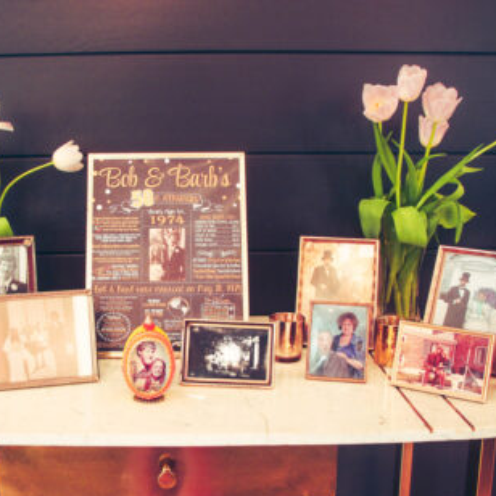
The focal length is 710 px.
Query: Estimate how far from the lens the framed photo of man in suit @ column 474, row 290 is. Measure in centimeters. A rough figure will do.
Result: 101 centimeters.
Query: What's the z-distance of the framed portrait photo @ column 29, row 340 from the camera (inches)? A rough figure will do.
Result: 39 inches.
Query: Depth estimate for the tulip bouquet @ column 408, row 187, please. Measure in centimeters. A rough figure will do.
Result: 108 centimeters.
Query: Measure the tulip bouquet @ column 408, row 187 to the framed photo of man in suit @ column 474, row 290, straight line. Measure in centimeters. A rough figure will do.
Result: 18 centimeters.
